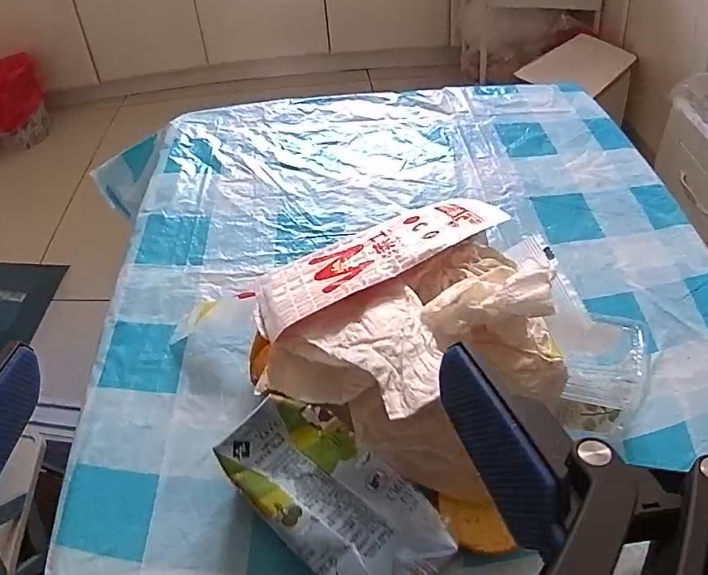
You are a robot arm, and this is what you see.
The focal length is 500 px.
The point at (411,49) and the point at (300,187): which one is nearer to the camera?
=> the point at (300,187)
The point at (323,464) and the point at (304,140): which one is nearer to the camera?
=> the point at (323,464)
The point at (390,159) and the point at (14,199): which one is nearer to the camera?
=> the point at (390,159)
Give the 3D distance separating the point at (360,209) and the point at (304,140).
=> 11.5 cm
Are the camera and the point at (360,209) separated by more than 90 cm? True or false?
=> false
